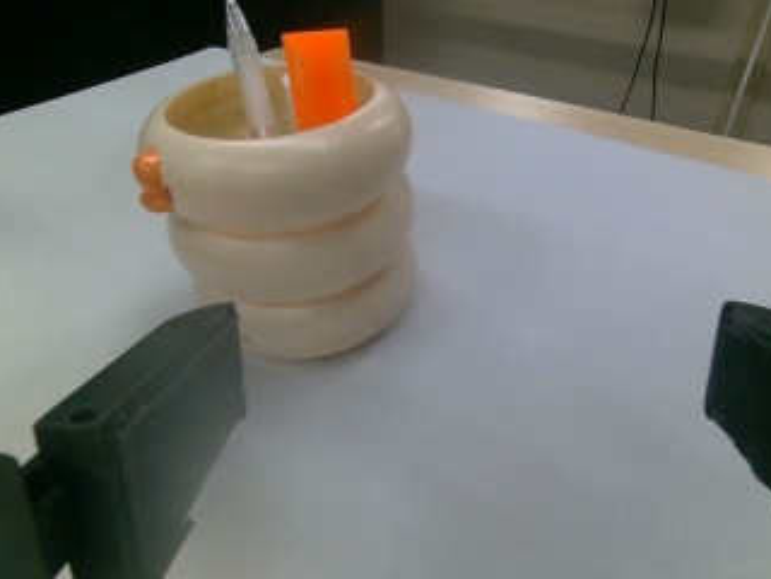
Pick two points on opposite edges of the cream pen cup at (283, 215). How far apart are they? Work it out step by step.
Real span ≈ 9.2 cm
Edge pixels: (169, 220), (412, 211)
Span in pixels = √((412 - 169)² + (220 - 211)²) = 243 px
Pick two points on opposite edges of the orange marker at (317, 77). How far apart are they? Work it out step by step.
Real span ≈ 2.4 cm
Edge pixels: (289, 82), (353, 72)
Span in pixels = √((353 - 289)² + (82 - 72)²) = 65 px
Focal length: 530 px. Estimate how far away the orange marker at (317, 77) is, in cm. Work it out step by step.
Distance = focal length × real span / span in pixels = 530 × 2.4 / 65 = 19.6 cm
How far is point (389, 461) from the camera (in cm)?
18.8
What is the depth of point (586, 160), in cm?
35.8
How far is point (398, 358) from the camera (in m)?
0.225
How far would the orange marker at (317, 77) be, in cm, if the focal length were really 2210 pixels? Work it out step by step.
Distance = focal length × real span / span in pixels = 2210 × 2.4 / 65 = 81.6 cm
